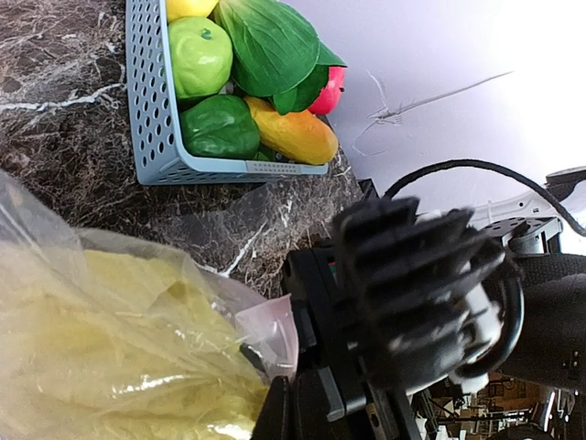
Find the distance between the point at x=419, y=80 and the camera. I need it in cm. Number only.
54.3
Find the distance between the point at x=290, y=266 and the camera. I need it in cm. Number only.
13.2
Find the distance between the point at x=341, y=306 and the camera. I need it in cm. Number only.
12.1
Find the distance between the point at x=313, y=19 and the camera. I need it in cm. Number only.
56.3
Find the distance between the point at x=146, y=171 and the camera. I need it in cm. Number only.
24.2
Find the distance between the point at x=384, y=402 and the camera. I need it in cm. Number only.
10.2
